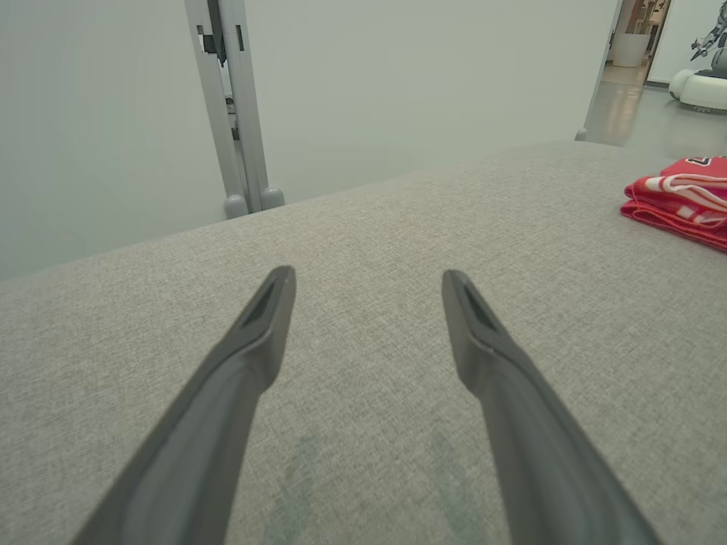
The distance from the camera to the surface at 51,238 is 52 cm.
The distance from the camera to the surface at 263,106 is 61 cm.
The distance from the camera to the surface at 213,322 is 18 cm.
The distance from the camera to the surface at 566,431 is 7 cm.
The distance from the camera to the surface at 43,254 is 53 cm.
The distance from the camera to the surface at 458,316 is 10 cm.
